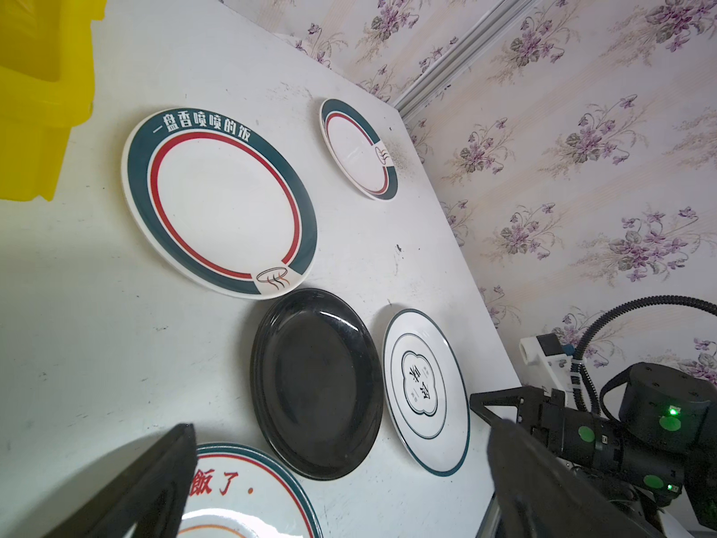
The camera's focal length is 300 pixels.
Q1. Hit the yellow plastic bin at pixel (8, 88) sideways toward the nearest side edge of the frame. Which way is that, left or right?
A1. Left

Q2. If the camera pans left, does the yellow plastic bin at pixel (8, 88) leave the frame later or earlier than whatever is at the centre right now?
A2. Later

